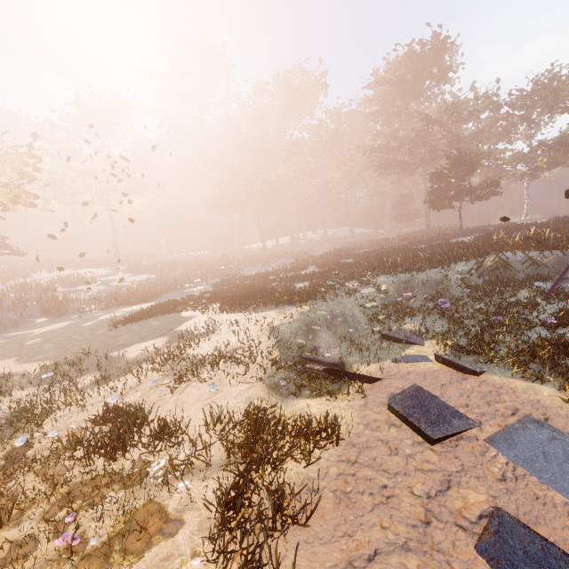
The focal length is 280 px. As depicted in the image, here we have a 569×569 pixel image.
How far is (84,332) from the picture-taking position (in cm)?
1560

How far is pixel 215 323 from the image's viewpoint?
1264 centimetres

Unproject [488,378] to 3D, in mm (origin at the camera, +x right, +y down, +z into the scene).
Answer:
(4659, 2142, 6496)

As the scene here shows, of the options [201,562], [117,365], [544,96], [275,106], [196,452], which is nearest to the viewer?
[201,562]

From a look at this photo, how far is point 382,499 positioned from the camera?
4.08 meters

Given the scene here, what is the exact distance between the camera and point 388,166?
42781 mm

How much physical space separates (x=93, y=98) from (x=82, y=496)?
183 feet

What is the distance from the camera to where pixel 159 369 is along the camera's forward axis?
884 centimetres

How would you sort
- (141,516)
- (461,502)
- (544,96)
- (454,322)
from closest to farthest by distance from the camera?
(461,502), (141,516), (454,322), (544,96)

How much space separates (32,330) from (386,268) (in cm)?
2397

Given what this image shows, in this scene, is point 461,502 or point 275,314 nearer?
point 461,502

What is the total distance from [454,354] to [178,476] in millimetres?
7314

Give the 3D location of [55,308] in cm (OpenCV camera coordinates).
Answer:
(-1855, 198, 2305)

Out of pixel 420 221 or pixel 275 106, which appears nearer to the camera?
pixel 275 106

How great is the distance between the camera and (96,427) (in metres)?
7.22

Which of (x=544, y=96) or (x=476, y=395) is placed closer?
(x=476, y=395)

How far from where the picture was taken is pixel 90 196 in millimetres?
44156

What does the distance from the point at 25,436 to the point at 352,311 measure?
32.7ft

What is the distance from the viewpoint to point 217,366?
844cm

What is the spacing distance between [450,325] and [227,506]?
8994 millimetres

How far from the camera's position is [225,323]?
12.5 meters

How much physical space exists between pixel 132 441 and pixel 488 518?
19.2ft

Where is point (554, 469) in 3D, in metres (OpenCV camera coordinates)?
(3.81, 2.62, 4.02)
